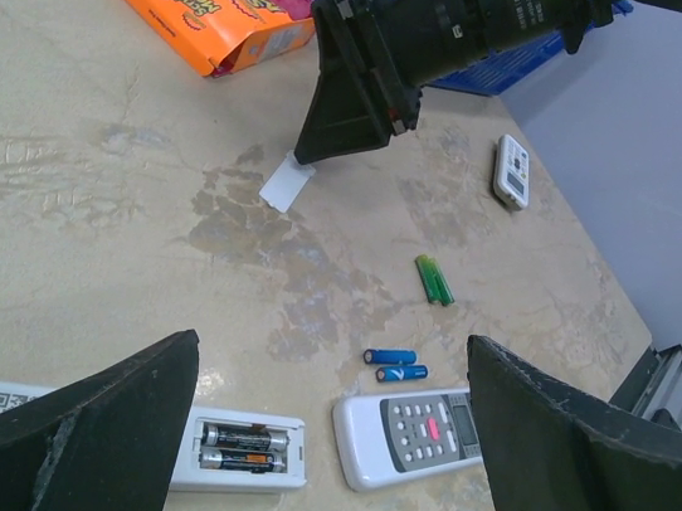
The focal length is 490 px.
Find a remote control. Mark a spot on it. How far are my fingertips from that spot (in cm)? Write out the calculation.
Where the fingertips would meet: at (330, 345), depth ~ 14.8 cm
Remote control: at (402, 437), depth ~ 30.5 cm
Forward = object depth - fingertip depth = 30.5 - 14.8 = 15.7 cm
Right of the fingertips ~ 3.6 cm
Down from the fingertips ~ 8.3 cm
Straight-line distance = sqrt(forward**2 + right**2 + down**2) = sqrt(15.7**2 + 3.6**2 + 8.3**2) = 18.1 cm
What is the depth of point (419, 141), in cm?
54.5
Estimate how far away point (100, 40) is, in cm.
33.3
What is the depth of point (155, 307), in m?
0.265
